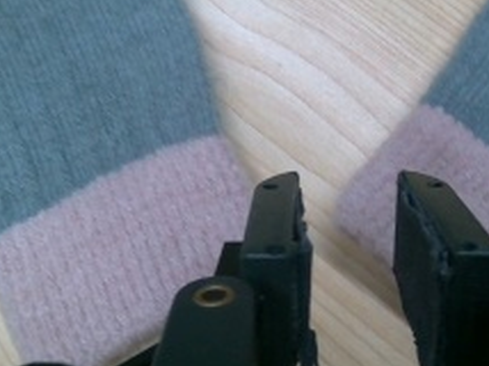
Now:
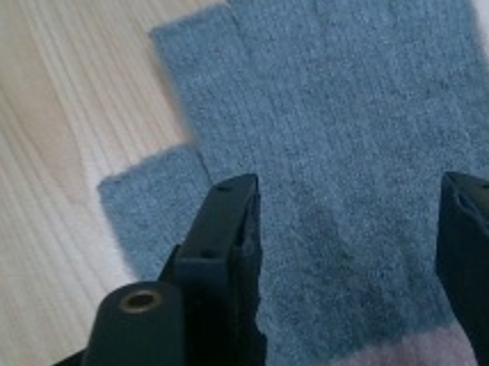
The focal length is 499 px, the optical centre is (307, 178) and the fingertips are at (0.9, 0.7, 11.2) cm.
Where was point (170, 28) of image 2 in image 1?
out of view
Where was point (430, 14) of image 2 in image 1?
out of view
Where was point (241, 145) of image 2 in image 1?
out of view
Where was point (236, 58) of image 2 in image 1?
out of view
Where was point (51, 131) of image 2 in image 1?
out of view
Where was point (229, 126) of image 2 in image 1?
out of view
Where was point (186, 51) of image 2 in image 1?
out of view
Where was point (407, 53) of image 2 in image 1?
out of view
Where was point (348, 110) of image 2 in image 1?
[77, 29]
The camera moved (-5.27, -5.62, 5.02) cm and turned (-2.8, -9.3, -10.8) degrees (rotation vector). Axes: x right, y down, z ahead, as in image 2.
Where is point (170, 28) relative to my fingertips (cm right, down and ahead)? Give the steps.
In image 1: out of view, so can't triangulate
Estimated depth ≈ 14.6 cm
Right of the camera = (x - centre x) * depth / focal length = (170 - 307) * 14.6 / 499 = -4.0 cm
Down from the camera = (y - centre y) * depth / focal length = (28 - 178) * 14.6 / 499 = -4.4 cm
From the fingertips = (right, down, depth) - fingertips = (-4.0, -4.4, 14.6) - (0.9, 0.7, 11.2) = (-4.9, -5.1, 3.4) cm
Would the fingertips close on that exact spot? no
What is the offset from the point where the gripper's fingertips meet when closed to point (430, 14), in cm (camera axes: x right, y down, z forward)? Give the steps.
In image 1: out of view, so can't triangulate
Estimated depth ≈ 14.5 cm
Right of the camera = (x - centre x) * depth / focal length = (430 - 307) * 14.5 / 499 = 3.6 cm
Down from the camera = (y - centre y) * depth / focal length = (14 - 178) * 14.5 / 499 = -4.8 cm
From the fingertips = (right, down, depth) - fingertips = (3.6, -4.8, 14.5) - (0.9, 0.7, 11.2) = (2.7, -5.5, 3.3) cm
Would the fingertips close on that exact spot? no
